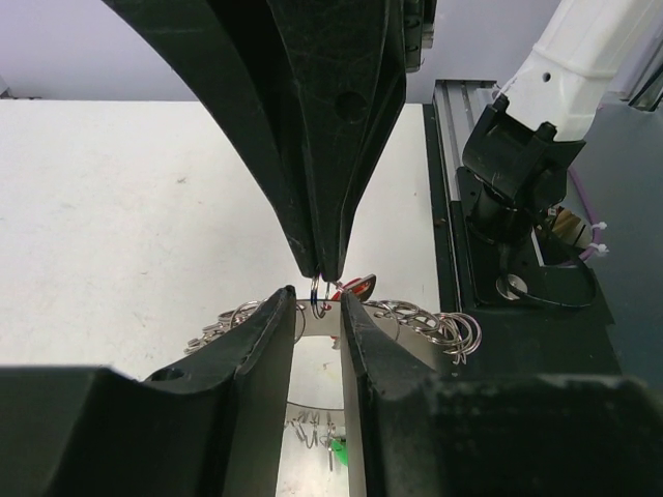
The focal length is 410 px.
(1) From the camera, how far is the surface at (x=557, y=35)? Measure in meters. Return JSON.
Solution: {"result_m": 0.292}
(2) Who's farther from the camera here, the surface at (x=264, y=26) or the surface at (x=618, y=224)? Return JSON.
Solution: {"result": "surface at (x=618, y=224)"}
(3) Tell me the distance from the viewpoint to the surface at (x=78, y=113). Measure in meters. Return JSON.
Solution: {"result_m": 0.634}
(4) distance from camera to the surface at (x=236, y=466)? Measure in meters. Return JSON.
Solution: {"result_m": 0.067}
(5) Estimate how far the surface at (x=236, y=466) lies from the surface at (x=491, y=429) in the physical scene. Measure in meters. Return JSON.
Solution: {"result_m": 0.051}
